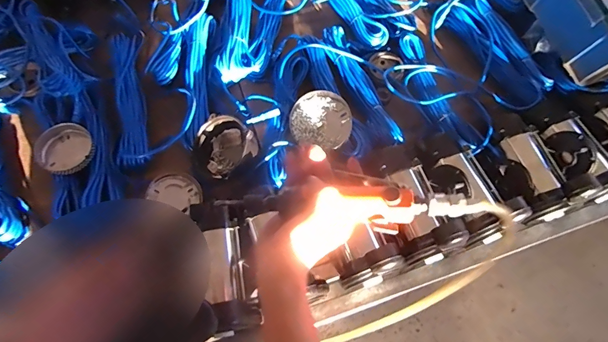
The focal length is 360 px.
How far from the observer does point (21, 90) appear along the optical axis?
83.3 cm

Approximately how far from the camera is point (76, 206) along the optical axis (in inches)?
28.38

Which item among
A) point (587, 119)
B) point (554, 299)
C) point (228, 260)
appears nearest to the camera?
point (228, 260)

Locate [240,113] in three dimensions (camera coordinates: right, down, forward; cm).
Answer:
(-14.7, -13.4, 83.4)

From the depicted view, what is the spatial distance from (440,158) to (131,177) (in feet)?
2.137

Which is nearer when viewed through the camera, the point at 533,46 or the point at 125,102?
the point at 125,102

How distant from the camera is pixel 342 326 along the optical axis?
142.5 centimetres

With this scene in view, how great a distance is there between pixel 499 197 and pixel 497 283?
1.080 metres

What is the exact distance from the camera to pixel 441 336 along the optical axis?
58.38 inches

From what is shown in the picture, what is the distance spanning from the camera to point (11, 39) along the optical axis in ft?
2.887

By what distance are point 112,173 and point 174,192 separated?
0.441 ft

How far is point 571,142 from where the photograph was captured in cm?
76.4

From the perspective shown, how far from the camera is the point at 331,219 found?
0.372m

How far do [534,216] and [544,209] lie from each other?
2.1 centimetres

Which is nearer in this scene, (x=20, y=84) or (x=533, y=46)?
(x=20, y=84)

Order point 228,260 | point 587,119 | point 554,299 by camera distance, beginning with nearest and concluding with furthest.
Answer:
point 228,260
point 587,119
point 554,299

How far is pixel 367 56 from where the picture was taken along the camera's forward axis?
37.43 inches

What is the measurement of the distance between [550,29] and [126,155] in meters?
1.026

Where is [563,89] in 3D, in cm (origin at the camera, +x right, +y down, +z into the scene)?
(63.1, -19.8, 87.9)

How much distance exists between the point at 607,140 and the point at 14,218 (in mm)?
1233

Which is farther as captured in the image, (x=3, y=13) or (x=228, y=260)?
(x=3, y=13)

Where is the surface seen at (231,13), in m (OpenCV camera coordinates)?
(-0.178, -0.389, 0.892)

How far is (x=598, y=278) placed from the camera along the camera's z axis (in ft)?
5.414
